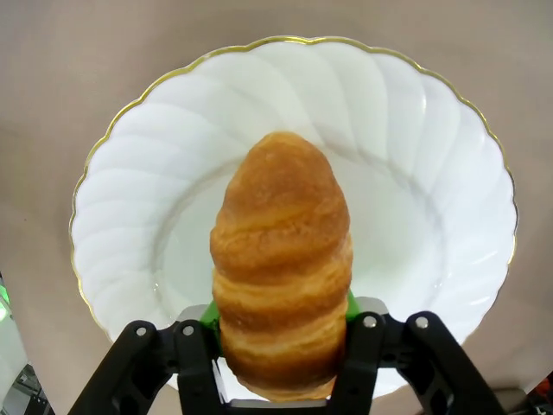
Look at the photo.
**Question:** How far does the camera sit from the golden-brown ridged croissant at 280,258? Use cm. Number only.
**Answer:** 8.9

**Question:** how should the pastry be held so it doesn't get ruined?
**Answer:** gently, without squeezing it

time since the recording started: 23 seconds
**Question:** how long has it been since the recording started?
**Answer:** it's been 23 seconds since the recording started.

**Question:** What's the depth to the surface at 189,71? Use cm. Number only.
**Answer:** 9.0

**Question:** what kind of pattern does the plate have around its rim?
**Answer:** swirled, fluted ridges

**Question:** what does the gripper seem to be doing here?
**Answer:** moving a pastry on or off a plate

